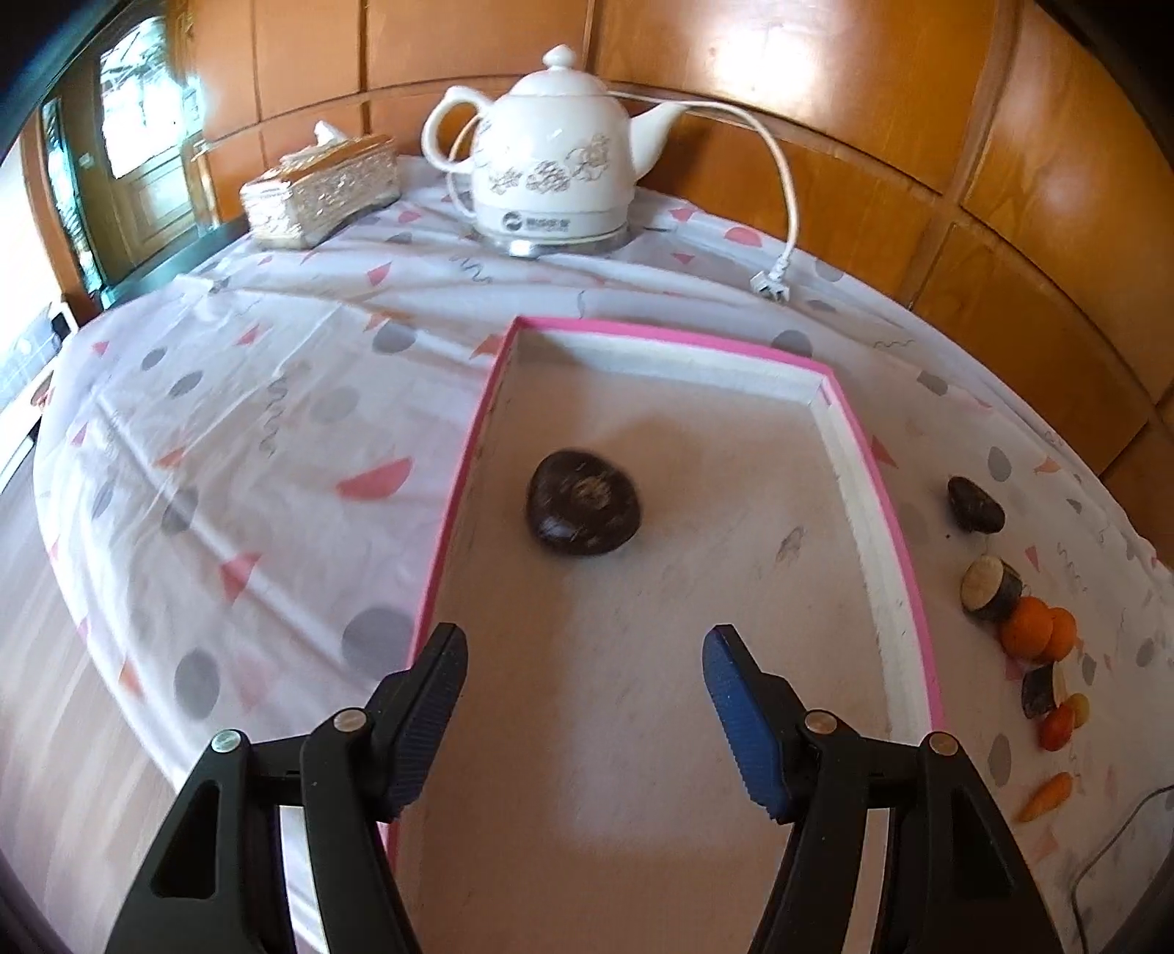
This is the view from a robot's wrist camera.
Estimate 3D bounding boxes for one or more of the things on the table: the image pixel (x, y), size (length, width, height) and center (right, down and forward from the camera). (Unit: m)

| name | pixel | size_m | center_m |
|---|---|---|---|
| eggplant piece | [579, 503] | [0.042, 0.038, 0.025] | [-0.002, 0.014, 0.179] |

